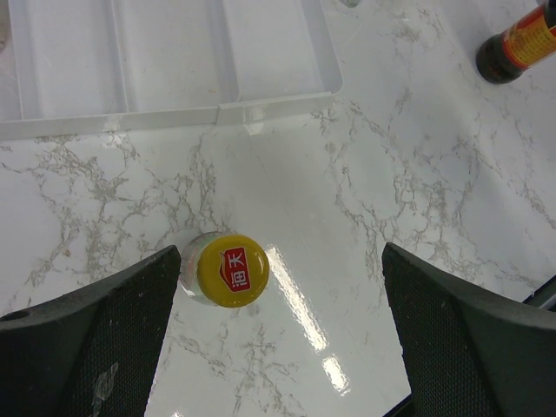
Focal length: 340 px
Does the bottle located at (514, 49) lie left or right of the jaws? Right
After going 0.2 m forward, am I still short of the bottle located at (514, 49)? Yes
